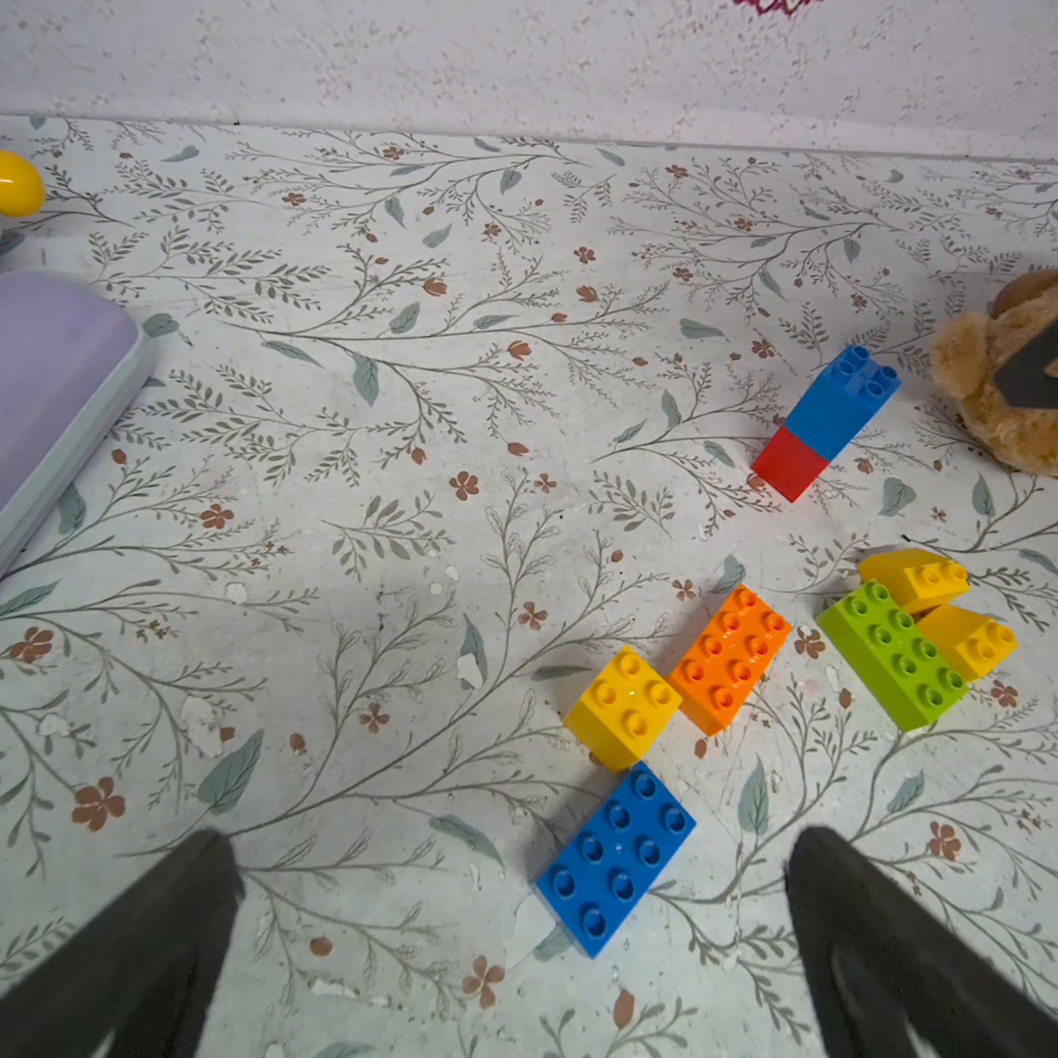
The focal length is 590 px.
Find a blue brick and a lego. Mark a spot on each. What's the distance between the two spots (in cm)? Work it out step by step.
Blue brick: pixel (629, 839), depth ≈ 23.2 cm
Lego: pixel (870, 629), depth ≈ 28.7 cm
Gap in the image plane ≈ 14.4 cm
Depth gap = 28.7 - 23.2 = 5.5 cm
Straight-line distance = √(gap in the image plane² + depth gap²) = √(14.4² + 5.5²) = 15.4 cm
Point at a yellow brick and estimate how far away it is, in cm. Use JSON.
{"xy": [976, 644], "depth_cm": 27.9}
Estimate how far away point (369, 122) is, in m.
0.489
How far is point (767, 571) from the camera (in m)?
0.318
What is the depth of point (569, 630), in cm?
29.0
